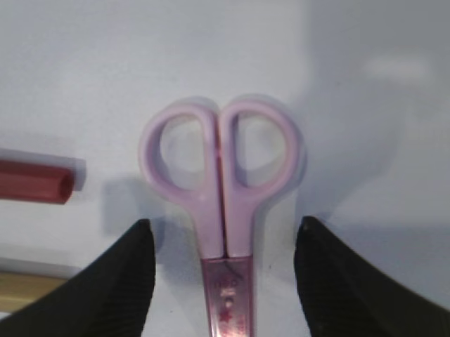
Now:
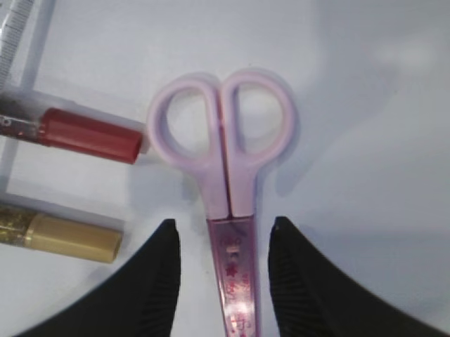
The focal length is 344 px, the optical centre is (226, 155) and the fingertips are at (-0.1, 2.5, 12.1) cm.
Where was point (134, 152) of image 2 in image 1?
[61, 191]
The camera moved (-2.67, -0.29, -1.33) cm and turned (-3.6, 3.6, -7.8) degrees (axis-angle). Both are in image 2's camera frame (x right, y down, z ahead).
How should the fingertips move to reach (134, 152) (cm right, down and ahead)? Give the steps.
Same point in image 1: (61, 191)
Lens distortion: small
Corrected for the turn = (61, 191) rotated by (3.6, -3.6, 7.8) degrees = (32, 145)
Parallax in x = 32 − 134 = -102 px
Pixels from centre = 32 − 226 = -194 px
Depth = (focal length × move right − pixels from centre × move ahead) / parallax = (344 × (-2.67) − (-194) × (-1.33)) / (-102) = (-918.48 − 258.02) / (-102) = -1176.5 / (-102) = 11.5 cm
Right of the camera = (x − centre x) × depth / focal length = (134 − 226) × 11.5 / 344 = -3.1 cm
Down from the camera = (y − centre y) × depth / focal length = (152 − 155) × 11.5 / 344 = -0.1 cm
Offset = (right, down, depth) − fingertips = (-3.1, -0.1, 11.5) − (-0.1, 2.5, 12.1) = (-3.0, -2.6, -0.6) cm
Would closing now pinch that exact spot? no
